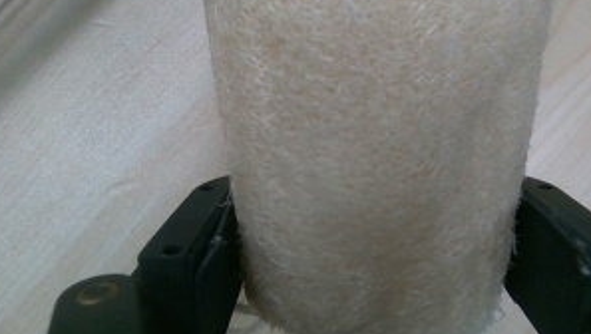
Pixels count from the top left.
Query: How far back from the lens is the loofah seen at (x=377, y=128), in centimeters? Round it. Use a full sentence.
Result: The depth of the loofah seen at (x=377, y=128) is 6cm.
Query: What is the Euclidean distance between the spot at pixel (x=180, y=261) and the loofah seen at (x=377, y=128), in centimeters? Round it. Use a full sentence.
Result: The real-world distance between the spot at pixel (x=180, y=261) and the loofah seen at (x=377, y=128) is approximately 4cm.
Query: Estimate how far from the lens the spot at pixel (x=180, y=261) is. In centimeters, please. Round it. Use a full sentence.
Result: From where the picture was taken, the spot at pixel (x=180, y=261) is about 7cm away.
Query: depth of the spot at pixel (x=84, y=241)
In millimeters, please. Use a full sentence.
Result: From the lens, the spot at pixel (x=84, y=241) is about 122mm away.
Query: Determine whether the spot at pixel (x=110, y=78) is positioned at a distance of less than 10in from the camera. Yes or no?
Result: Yes
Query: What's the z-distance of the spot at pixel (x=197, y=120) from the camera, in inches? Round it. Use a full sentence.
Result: Seen from the camera, the spot at pixel (x=197, y=120) lies at a depth of 5in.
